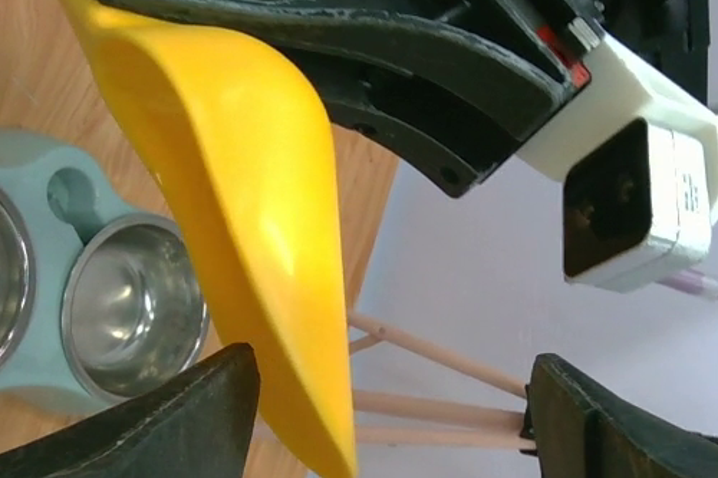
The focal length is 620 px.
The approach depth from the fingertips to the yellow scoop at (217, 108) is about 2.9 cm.
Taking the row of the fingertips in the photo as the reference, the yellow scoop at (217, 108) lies above it.
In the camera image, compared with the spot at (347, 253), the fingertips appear lower.
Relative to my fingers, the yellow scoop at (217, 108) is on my left.
